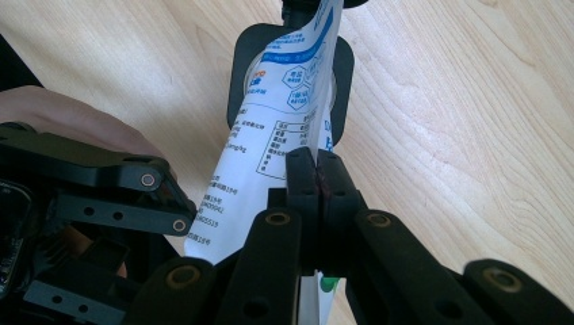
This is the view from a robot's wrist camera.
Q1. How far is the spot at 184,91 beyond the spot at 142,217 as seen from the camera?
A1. 0.14 metres

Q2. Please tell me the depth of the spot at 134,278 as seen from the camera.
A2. 0.30 metres

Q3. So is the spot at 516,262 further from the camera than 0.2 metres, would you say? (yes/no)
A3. yes

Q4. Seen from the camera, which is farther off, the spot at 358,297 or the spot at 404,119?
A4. the spot at 404,119

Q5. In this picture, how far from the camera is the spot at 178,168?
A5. 0.27 metres

